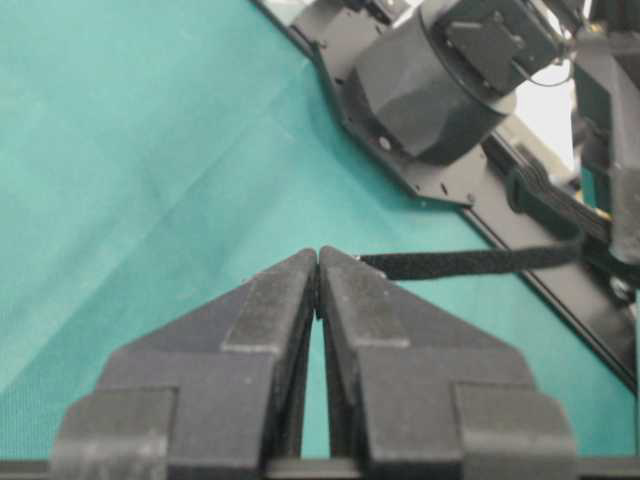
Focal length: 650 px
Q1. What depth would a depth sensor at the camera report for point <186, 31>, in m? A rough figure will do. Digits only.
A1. 0.45

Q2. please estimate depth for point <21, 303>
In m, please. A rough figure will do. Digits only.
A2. 0.29

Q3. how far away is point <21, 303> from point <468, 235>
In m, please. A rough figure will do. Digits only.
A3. 0.39

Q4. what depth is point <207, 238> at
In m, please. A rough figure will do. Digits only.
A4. 0.38

